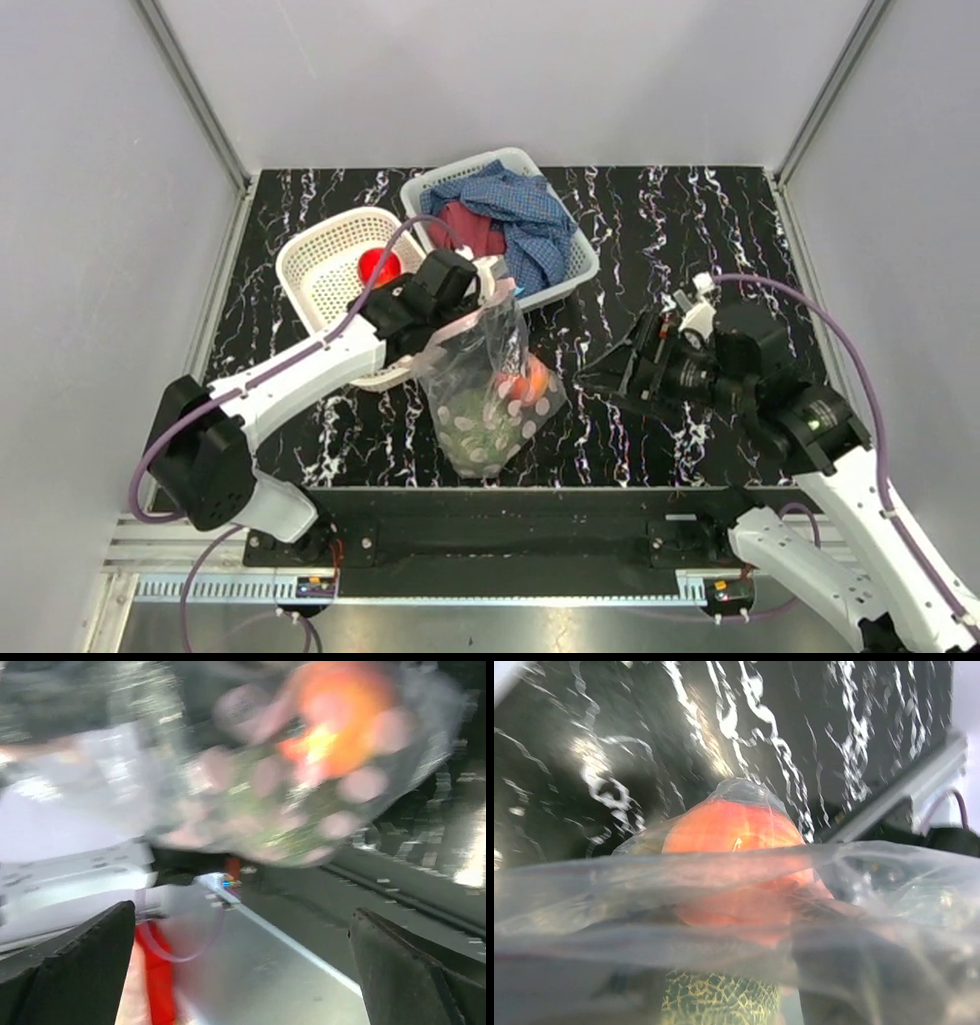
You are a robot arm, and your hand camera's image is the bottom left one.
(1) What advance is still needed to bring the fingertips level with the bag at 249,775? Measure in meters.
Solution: 0.109 m.
